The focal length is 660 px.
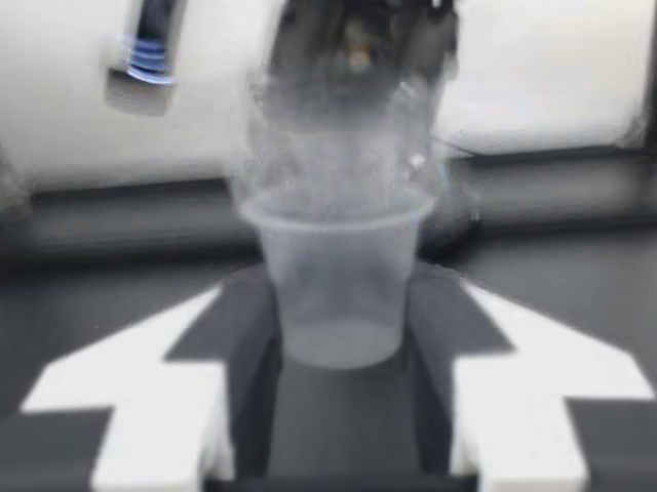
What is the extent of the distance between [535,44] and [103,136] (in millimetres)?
561

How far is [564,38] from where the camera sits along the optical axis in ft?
2.61

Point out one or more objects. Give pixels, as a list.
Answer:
- cup (334, 278)

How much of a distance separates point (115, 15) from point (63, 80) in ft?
0.36

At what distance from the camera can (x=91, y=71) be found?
809 millimetres

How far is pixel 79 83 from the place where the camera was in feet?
2.67

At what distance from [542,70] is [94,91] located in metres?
0.56

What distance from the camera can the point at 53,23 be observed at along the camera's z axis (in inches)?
30.47

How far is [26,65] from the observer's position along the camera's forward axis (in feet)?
2.61

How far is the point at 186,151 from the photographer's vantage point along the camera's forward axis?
2.810 feet

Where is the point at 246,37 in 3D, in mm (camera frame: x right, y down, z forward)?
(-128, -258, 821)

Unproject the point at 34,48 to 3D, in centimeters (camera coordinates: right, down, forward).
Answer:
(-37.9, -23.4, 78.8)

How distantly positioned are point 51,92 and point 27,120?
51 millimetres

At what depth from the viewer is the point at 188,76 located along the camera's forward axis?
0.84m

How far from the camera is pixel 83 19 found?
776mm
